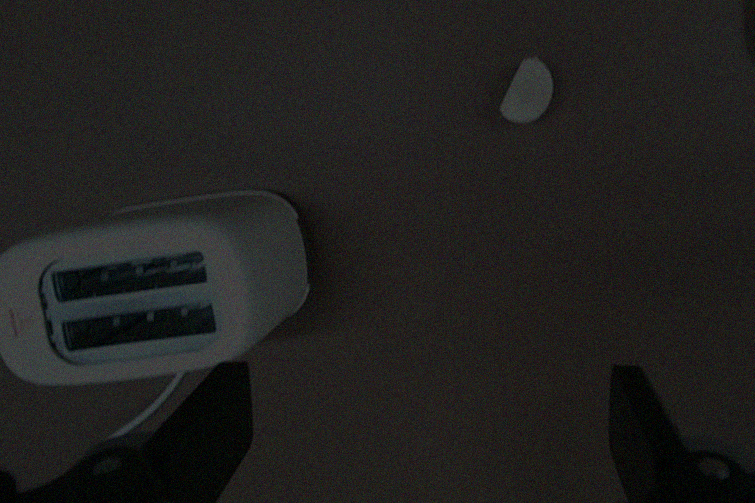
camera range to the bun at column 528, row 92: 23.1 in
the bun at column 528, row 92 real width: 1.7 in
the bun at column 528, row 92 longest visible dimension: 2.5 in
